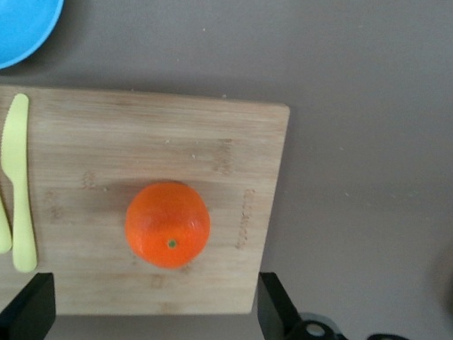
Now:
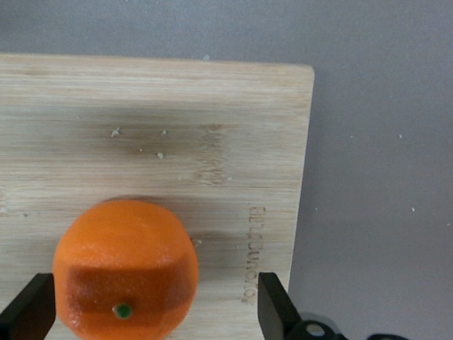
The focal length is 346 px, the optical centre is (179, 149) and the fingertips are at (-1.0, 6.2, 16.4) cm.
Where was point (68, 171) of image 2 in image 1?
[136, 163]
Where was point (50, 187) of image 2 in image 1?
[124, 172]
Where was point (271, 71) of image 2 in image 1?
[264, 108]
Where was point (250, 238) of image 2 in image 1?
[244, 208]
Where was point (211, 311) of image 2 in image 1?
[216, 253]
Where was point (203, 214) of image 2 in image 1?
[216, 192]
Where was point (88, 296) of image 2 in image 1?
[152, 235]
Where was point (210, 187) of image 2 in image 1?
[222, 176]
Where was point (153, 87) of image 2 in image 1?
[192, 115]
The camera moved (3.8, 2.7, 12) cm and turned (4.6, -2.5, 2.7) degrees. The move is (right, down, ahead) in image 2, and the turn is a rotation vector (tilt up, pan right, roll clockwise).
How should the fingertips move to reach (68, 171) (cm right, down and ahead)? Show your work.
In image 1: (136, 163)
Lens distortion: small
Without the rotation = (136, 163) rotated by (-4.6, 2.5, -2.7) degrees = (152, 193)
Shift in x = 152 − 68 = 84 px
Pixels from centre = 152 − 179 = -27 px
Depth = (focal length × move right − pixels from centre × move ahead) ÷ shift = (346 × 3.8 − (-27) × 12) ÷ 84 = (1314.8 − (-324)) ÷ 84 = 1638.8 ÷ 84 = 19.5 cm
Right of the camera = (x − centre x) × depth ÷ focal length = (68 − 179) × 19.5 ÷ 346 = -6.3 cm
Down from the camera = (y − centre y) × depth ÷ focal length = (171 − 149) × 19.5 ÷ 346 = 1.2 cm
Offset = (right, down, depth) − fingertips = (-6.3, 1.2, 19.5) − (-1.0, 6.2, 16.4) = (-5.3, -5.0, 3.1) cm
Between the fingers? no
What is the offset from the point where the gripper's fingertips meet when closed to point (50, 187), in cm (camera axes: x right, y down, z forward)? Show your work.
In image 1: (124, 172)
Lens distortion: small
Without the rotation = (124, 172) rotated by (-4.6, 2.5, -2.7) degrees = (141, 202)
Shift in x = 141 − 50 = 91 px
Pixels from centre = 141 − 179 = -38 px
Depth = (focal length × move right − pixels from centre × move ahead) ÷ shift = (346 × 3.8 − (-38) × 12) ÷ 91 = (1314.8 − (-456)) ÷ 91 = 1770.8 ÷ 91 = 19.5 cm
Right of the camera = (x − centre x) × depth ÷ focal length = (50 − 179) × 19.5 ÷ 346 = -7.3 cm
Down from the camera = (y − centre y) × depth ÷ focal length = (187 − 149) × 19.5 ÷ 346 = 2.1 cm
Offset = (right, down, depth) − fingertips = (-7.3, 2.1, 19.5) − (-1.0, 6.2, 16.4) = (-6.3, -4.1, 3.1) cm
Between the fingers? no
